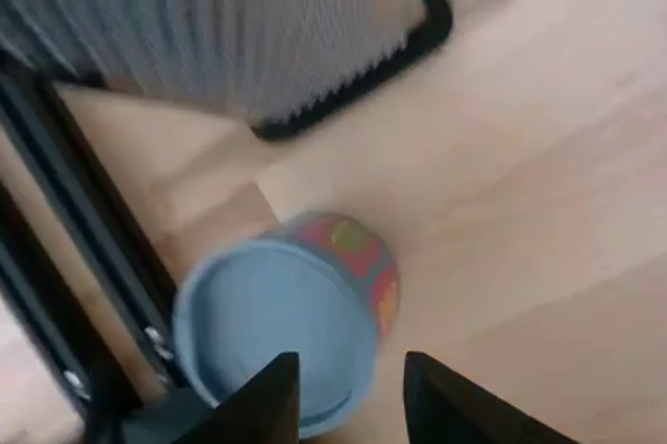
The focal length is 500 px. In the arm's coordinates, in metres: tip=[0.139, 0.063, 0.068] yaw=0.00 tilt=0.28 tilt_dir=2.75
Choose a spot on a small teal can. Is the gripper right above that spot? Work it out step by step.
Small teal can: at (293, 293)
Going straight down, the gripper lands at: (370, 321)
Gap right in the image ≈ -0.023 m
Gap up in the image ≈ 0.007 m
Image right, in the arm's axes = (cos(yaw), sin(yaw)) = (cos(0.00), sin(0.00)) = (1.000, 0.000)
Image up, in the arm's axes = (-sin(yaw), cos(yaw)) = (0.000, 1.000)
Move = gap right × image right + gap up × image up = -0.023 × (1.000, 0.000) + 0.007 × (0.000, 1.000) = (-0.023, 0.007) m
Target = tip + move = (0.139, 0.063) + (-0.023, 0.007) = (0.116, 0.070) m
Length of the move = √((-0.023)² + 0.007²) = 0.024 m
Lined up (within 0.02 m)? 0.024 ≥ 0.02, so no
